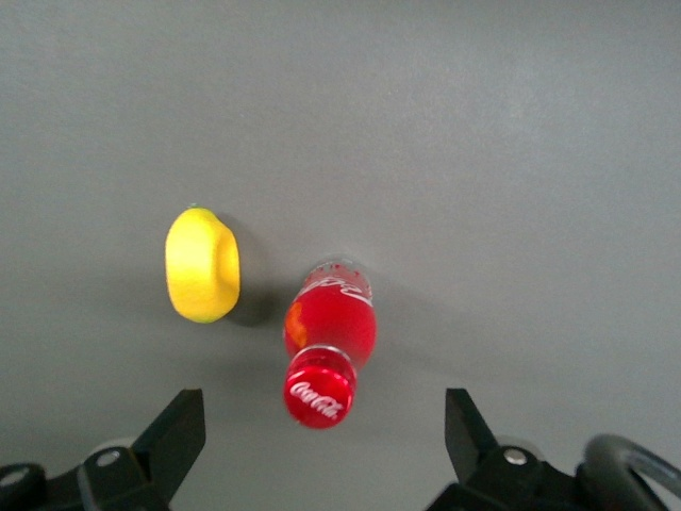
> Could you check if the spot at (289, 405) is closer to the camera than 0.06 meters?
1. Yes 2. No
2
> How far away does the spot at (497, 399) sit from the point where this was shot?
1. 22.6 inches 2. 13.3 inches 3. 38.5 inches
2
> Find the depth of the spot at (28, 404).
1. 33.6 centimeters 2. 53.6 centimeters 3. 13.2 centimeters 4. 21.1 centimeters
1
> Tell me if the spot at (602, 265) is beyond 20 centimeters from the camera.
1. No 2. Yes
2
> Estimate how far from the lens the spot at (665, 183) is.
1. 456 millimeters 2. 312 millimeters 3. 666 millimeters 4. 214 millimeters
2
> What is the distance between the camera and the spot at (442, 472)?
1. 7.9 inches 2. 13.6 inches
2
